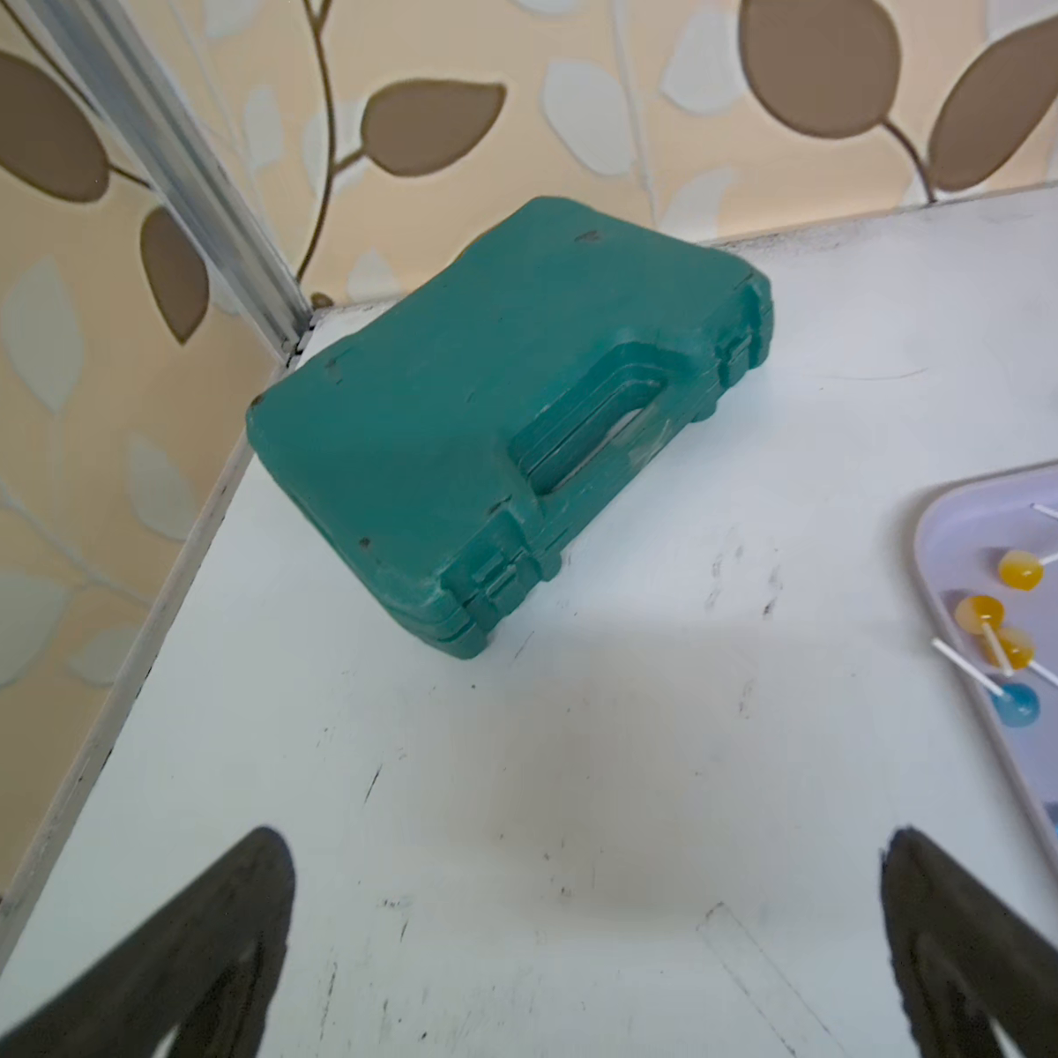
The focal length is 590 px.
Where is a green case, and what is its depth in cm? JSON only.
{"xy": [458, 431], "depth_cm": 27.7}
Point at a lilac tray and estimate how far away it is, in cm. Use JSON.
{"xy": [969, 526], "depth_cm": 25.5}
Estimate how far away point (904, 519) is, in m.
0.267
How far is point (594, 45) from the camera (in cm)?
36.6
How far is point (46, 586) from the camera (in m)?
0.303
